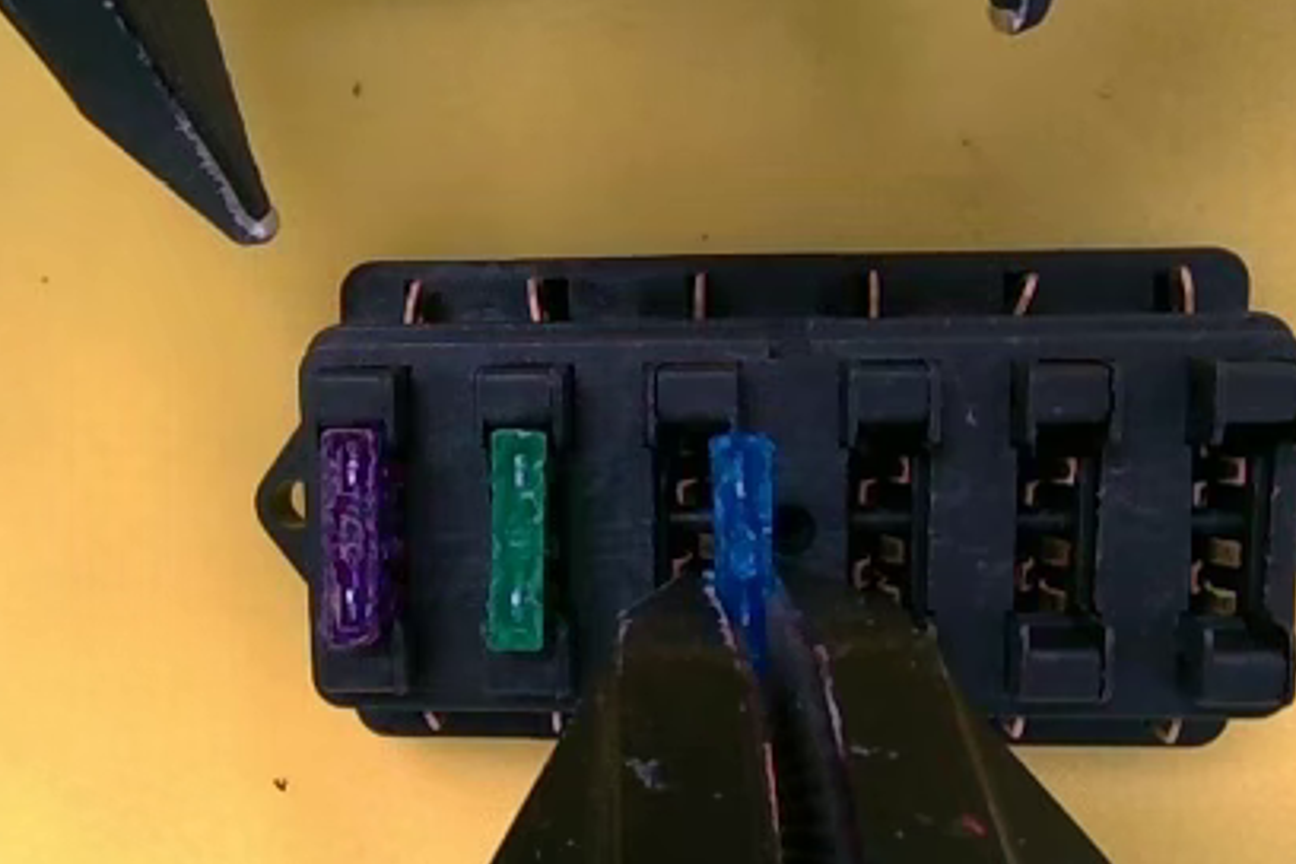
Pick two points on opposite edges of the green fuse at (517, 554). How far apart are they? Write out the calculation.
Actual size ~ 2.0 cm
Endpoints: (514, 653), (522, 431)
Apparent size = sqrt((522 - 514)**2 + (653 - 431)**2) = 222 px
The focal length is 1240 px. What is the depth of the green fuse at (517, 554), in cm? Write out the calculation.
Distance = focal length * actual size / apparent size = 1240 * 2.0 / 222 = 11.2 cm
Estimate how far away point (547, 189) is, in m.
0.13
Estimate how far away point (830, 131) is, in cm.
12.7
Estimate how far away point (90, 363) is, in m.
0.13
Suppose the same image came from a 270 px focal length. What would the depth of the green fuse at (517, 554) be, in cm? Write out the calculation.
Distance = focal length * actual size / apparent size = 270 * 2.0 / 222 = 2.4 cm
